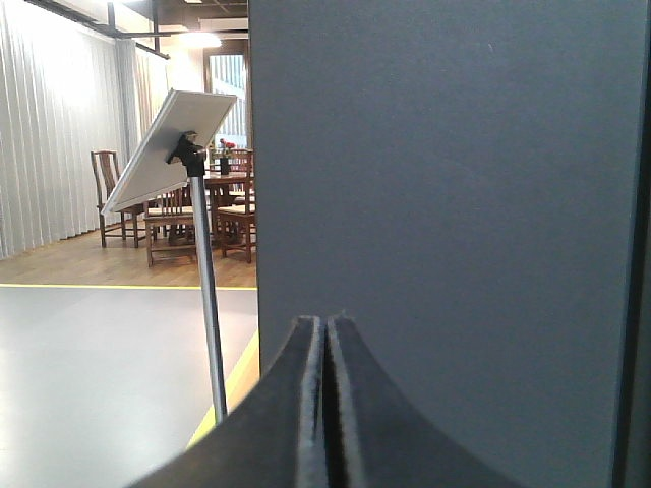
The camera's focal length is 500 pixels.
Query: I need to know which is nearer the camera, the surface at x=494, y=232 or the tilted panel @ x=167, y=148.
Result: the surface at x=494, y=232
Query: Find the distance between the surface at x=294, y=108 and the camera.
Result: around 52.1 cm
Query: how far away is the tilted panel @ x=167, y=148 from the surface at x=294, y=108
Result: around 34.5 cm
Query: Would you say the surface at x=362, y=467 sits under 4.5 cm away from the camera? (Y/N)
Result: N
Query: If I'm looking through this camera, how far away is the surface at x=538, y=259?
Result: around 53.0 cm
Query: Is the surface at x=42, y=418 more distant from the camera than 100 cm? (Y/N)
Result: Y
